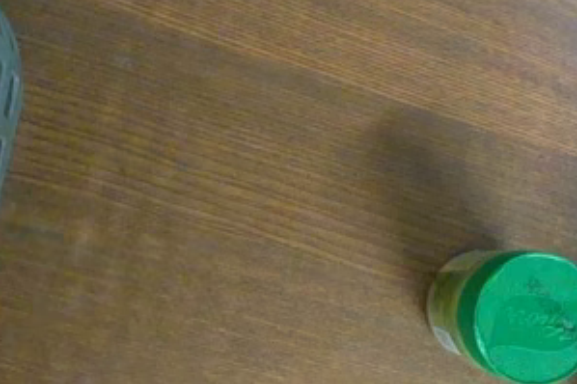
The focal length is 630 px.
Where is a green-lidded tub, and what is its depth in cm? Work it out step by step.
Location: (510, 300)
Opposite edges: (513, 251), (513, 381)
Apparent size = 381 - 251 = 130 px
Actual size: about 6.4 cm
Depth = focal length * actual size / apparent size = 630 * 6.4 / 130 = 31.0 cm
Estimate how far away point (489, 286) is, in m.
0.295
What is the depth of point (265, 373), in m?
0.370
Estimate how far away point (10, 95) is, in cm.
32.1
